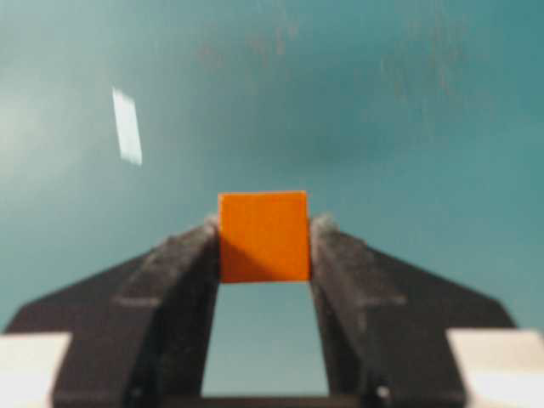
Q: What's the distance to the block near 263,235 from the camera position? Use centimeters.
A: 14.6 cm
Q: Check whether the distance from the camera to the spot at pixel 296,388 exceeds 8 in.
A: yes
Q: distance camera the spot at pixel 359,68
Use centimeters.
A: 30.2 cm
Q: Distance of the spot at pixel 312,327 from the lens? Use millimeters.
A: 294 mm
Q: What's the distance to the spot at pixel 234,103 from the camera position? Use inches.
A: 12.1 in
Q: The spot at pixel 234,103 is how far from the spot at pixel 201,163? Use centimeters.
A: 3.8 cm
